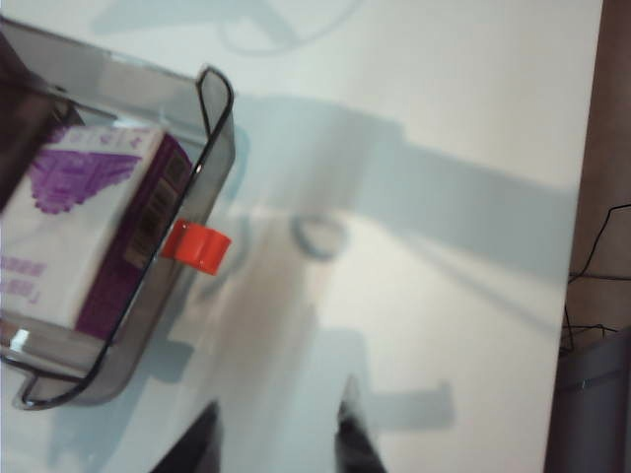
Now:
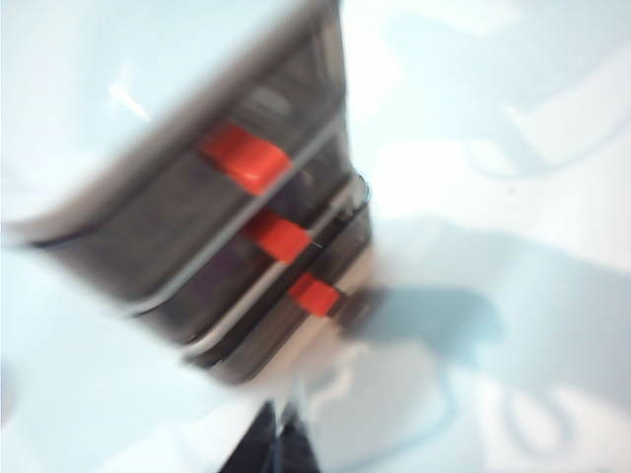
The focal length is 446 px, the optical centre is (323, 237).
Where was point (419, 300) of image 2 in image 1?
hidden
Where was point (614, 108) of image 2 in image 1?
[314, 14]
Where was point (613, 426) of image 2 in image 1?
[327, 279]
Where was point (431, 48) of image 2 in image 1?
out of view
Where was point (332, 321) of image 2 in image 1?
hidden
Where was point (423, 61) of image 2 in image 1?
out of view
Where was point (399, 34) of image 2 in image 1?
out of view
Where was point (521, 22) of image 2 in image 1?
out of view
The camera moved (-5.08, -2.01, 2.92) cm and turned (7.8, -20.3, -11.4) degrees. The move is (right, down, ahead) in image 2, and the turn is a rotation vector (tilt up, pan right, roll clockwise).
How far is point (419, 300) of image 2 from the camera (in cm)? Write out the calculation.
Match in image 1: hidden, so can't triangulate
Depth by eye ≈ 24.3 cm
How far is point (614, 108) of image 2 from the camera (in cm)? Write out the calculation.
Match in image 1: (314, 14)
Lens distortion: small
Without the rotation = (314, 14) rotated by (-7.8, 20.3, 11.4) degrees = (513, 91)
Disparity in x = 513 - 614 = -101 px
Pixels from centre = 513 - 323 = 190 px
Depth = (focal length × move right - pixels from centre × move ahead) / disparity = (446 × (-5.08) - 190 × 2.92) / (-101) = (-2265.68 - 554.8) / (-101) = -2820.48 / (-101) = 27.9 cm
